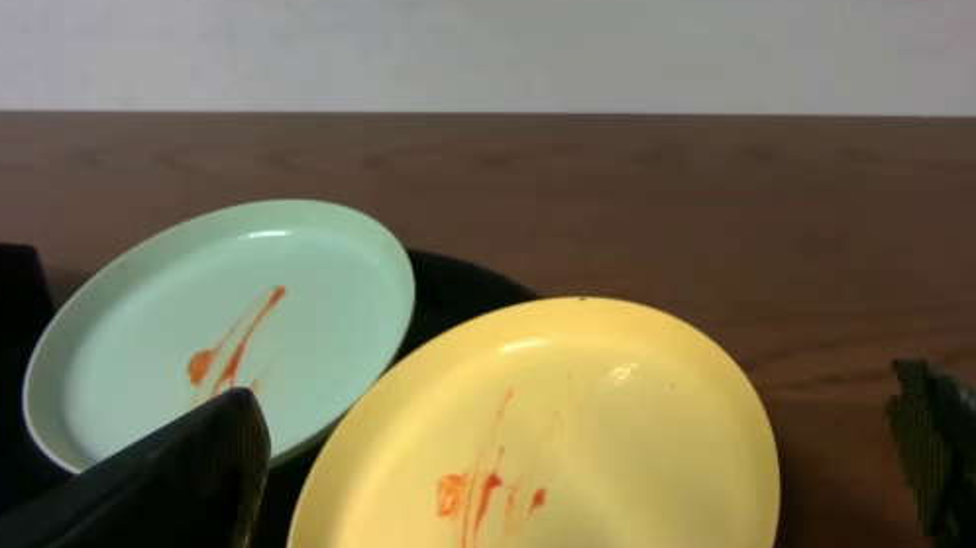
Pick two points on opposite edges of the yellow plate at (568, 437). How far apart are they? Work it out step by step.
True span: about 17.9 cm
Edges: (340, 424), (768, 424)
Apparent span = 768 - 340 = 428 px
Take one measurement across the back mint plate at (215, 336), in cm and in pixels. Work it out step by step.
True span: about 19.5 cm
Edges: (37, 342), (408, 327)
Apparent span = sqrt((408 - 37)^2 + (342 - 327)^2) = 371 px
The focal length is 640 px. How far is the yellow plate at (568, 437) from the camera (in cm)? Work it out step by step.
Depth = focal length * true span / apparent span = 640 * 17.9 / 428 = 26.8 cm
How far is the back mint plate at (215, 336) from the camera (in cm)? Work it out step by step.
Depth = focal length * true span / apparent span = 640 * 19.5 / 371 = 33.6 cm
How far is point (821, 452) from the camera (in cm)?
29.4
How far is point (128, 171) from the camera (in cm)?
58.0
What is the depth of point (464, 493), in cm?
25.6
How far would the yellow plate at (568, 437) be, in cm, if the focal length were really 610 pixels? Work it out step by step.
Depth = focal length * true span / apparent span = 610 * 17.9 / 428 = 25.5 cm
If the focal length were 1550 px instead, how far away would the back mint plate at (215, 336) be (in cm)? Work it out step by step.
Depth = focal length * true span / apparent span = 1550 * 19.5 / 371 = 81.5 cm
